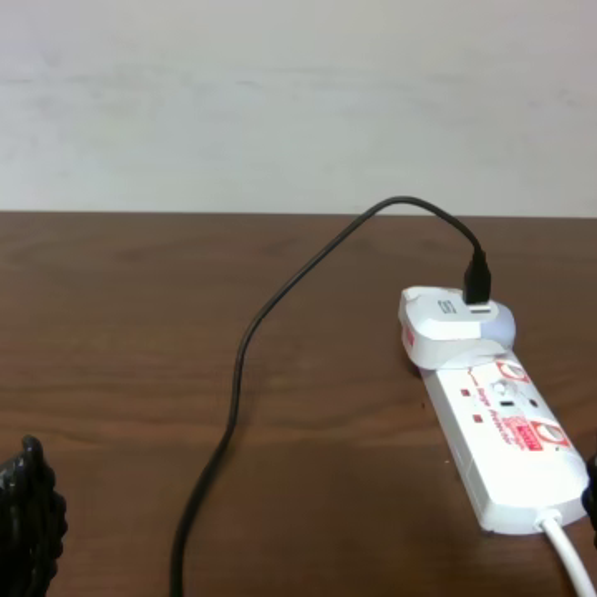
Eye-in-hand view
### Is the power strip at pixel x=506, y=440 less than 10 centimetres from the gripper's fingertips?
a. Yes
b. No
b

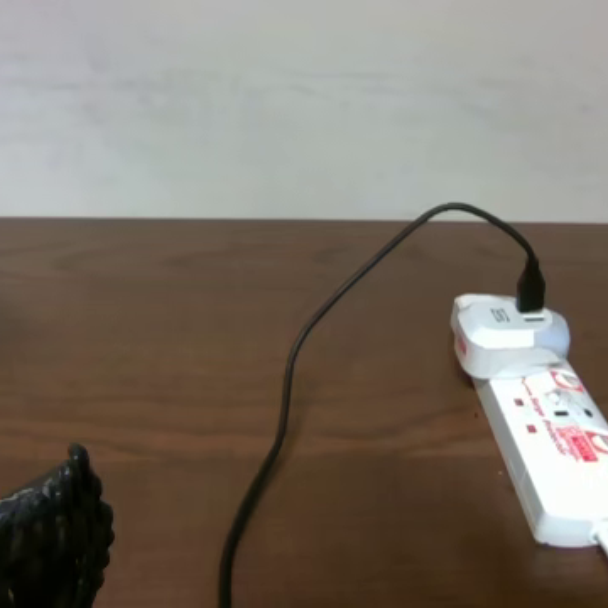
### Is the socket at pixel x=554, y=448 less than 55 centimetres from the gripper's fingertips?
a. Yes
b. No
a

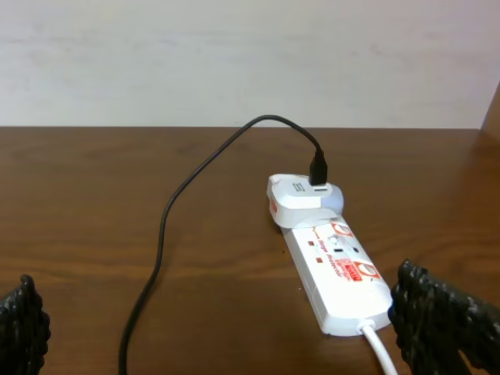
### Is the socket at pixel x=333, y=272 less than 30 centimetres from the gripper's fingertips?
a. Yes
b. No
a

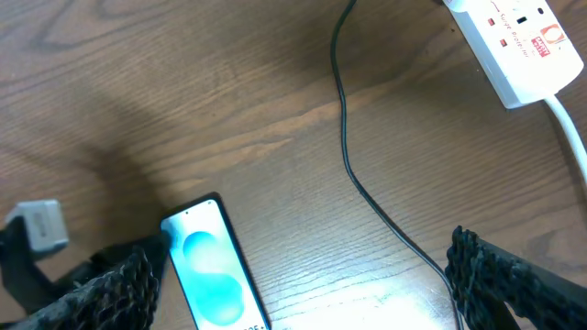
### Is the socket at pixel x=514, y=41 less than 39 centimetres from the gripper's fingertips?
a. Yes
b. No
a

